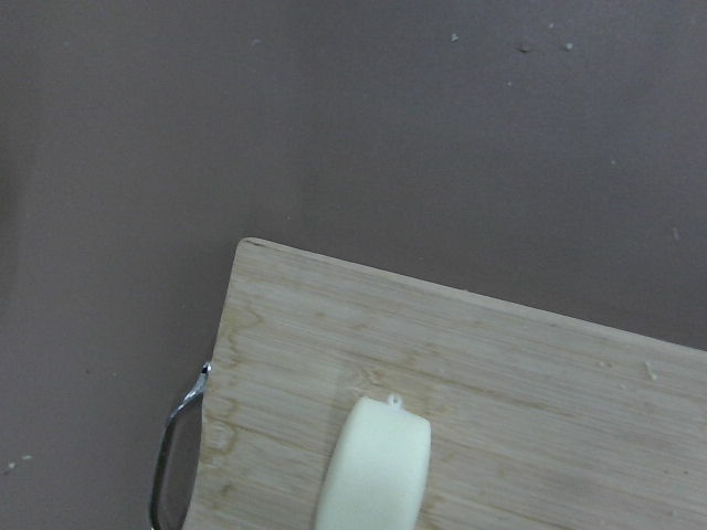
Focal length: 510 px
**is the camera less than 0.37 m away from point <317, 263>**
yep

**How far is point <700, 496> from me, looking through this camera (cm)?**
approximately 20.8 cm

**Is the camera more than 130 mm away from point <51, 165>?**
yep

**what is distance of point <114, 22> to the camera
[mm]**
approximately 270 mm

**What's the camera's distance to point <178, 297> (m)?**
approximately 0.268 m

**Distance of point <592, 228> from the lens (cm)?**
approximately 23.4 cm

